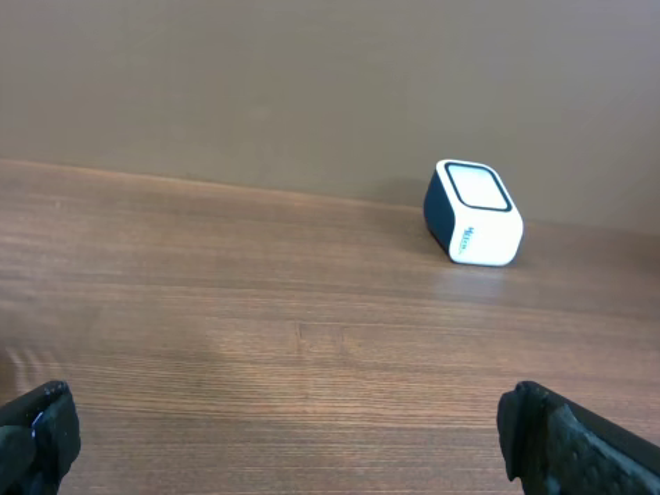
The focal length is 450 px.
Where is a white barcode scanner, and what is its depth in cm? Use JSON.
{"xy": [471, 216], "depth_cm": 51.5}
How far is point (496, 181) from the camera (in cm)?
57.0
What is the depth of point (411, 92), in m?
0.584
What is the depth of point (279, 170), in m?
0.623
